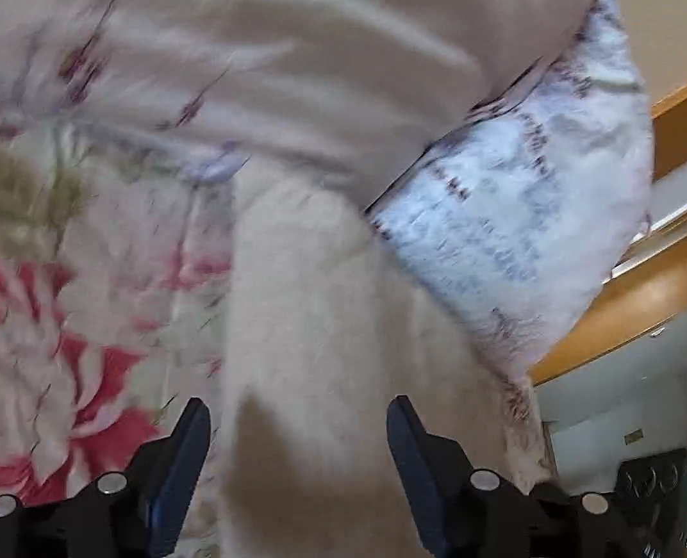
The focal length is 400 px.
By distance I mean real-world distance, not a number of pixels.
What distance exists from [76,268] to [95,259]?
1.1 centimetres

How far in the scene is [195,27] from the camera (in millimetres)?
125

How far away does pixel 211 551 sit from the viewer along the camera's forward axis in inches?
4.67

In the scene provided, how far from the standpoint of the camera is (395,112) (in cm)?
21.9

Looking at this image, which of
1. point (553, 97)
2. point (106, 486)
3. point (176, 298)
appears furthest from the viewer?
point (553, 97)

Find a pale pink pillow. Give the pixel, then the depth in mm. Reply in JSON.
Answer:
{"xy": [239, 32], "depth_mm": 135}

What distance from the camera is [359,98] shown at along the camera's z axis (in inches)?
7.70

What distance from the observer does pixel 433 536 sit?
0.070 meters

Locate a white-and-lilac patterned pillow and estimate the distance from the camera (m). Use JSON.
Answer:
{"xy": [514, 212], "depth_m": 0.306}

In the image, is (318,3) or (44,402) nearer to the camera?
(44,402)

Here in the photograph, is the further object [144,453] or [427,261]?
[427,261]

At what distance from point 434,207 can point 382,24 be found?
0.156m

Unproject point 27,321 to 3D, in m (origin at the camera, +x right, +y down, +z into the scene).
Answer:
(-0.117, 0.014, 0.110)

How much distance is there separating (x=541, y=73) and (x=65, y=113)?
12.80 inches

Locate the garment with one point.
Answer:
[303, 404]

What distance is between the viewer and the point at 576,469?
3879mm

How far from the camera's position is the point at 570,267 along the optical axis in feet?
1.223

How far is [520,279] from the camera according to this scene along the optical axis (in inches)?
13.68

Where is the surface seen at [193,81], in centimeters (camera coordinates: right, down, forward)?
(-6.3, -8.9, 14.9)

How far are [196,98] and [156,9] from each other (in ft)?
0.170
